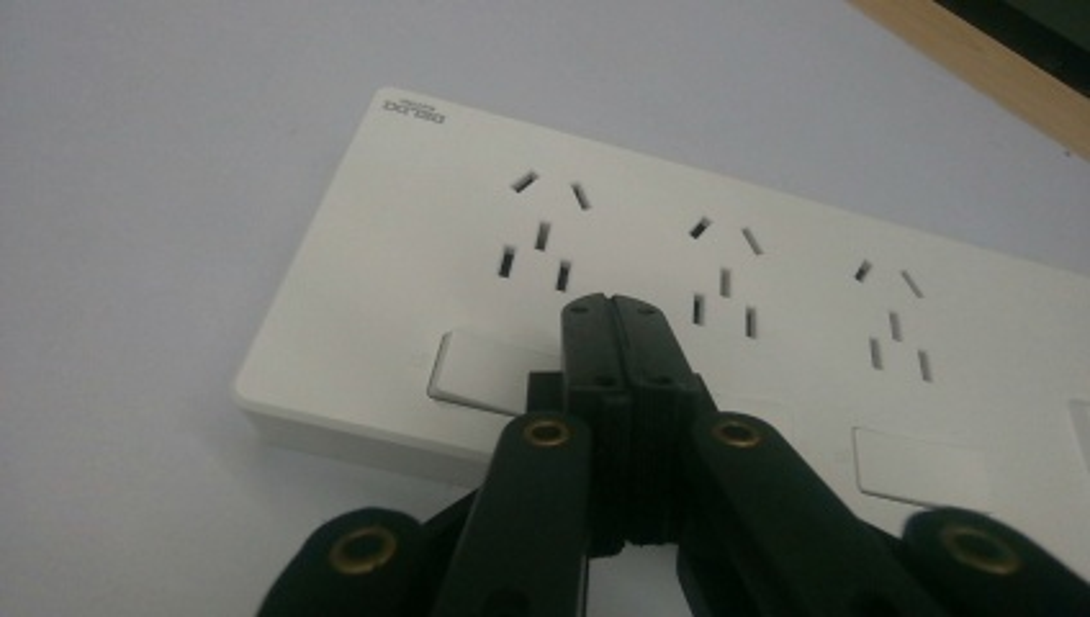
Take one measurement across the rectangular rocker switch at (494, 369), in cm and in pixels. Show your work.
True span ≈ 1.5 cm
Edges: (482, 411), (503, 339)
Apparent span = √((503 − 482)² + (411 − 339)²) = 75 px
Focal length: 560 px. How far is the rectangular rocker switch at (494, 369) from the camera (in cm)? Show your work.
Distance = focal length × true span ÷ apparent span = 560 × 1.5 ÷ 75 = 11.2 cm
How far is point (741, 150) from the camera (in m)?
0.192
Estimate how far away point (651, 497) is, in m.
0.076
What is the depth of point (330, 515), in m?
0.113
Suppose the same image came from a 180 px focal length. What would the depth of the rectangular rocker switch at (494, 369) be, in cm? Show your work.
Distance = focal length × true span ÷ apparent span = 180 × 1.5 ÷ 75 = 3.6 cm
